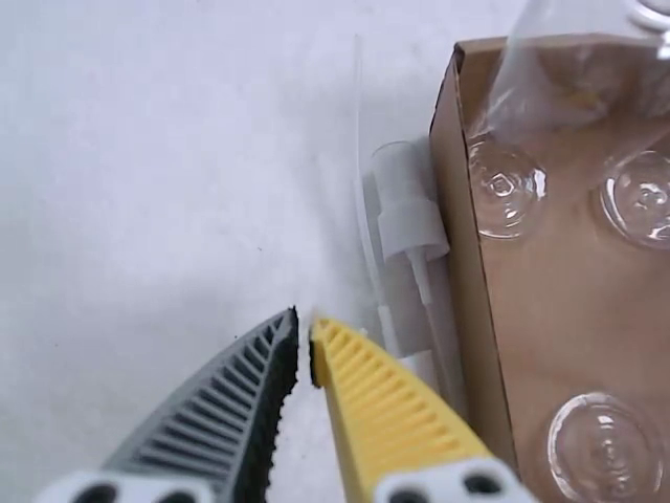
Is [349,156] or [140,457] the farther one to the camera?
[349,156]

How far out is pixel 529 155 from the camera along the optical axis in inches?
7.31

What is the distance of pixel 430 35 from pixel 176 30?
11.0 cm

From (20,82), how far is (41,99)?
1.4 centimetres

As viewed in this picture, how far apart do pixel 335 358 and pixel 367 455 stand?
0.032m

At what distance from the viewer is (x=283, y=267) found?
0.578 feet

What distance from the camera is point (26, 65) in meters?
0.204

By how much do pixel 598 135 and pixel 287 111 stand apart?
12.5cm

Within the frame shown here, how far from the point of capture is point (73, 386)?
165 mm

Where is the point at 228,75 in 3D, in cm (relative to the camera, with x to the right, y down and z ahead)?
(-4.5, -7.4, 20.0)

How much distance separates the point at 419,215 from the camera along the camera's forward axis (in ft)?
0.526

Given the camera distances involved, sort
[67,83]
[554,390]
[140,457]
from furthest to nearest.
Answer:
[67,83] → [554,390] → [140,457]

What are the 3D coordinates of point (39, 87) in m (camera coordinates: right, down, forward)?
(-0.125, -0.070, 0.201)

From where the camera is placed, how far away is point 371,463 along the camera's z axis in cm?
8.1

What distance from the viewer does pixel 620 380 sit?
16.1cm

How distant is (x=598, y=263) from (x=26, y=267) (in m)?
0.211

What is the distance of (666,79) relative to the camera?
0.539ft

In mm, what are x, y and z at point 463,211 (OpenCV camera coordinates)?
(39, -12, 142)

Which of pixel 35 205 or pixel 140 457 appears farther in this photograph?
pixel 35 205

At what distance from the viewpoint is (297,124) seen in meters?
0.193

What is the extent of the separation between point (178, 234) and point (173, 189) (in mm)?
19

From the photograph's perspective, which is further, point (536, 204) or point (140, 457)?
point (536, 204)

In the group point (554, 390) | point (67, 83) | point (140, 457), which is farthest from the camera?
point (67, 83)
